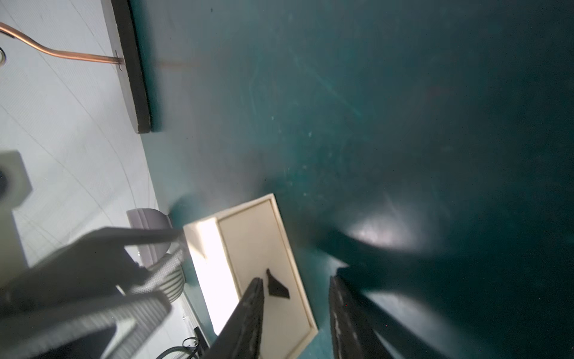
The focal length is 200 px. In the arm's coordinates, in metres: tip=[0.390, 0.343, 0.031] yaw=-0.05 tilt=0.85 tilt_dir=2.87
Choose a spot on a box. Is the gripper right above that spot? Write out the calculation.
Box: pixel (258, 242)
Going straight down, the gripper lands at: (316, 271)
Gap right in the picture ≈ -0.023 m
Gap up in the picture ≈ 0.014 m
Picture right, in the arm's axes = (cos(yaw), sin(yaw)) = (cos(-0.05), sin(-0.05)) = (0.999, -0.050)
Picture up, in the arm's axes = (-sin(yaw), cos(yaw)) = (0.050, 0.999)
Move = gap right · picture right + gap up · picture up = -0.023 · (0.999, -0.050) + 0.014 · (0.050, 0.999) = (-0.022, 0.015) m
Target = tip + move = (0.390, 0.343) + (-0.022, 0.015) = (0.368, 0.358) m
Distance to move = √((-0.022)² + 0.015²) = 0.027 m
Lined up (within 0.02 m)? 0.027 ≥ 0.02, so no
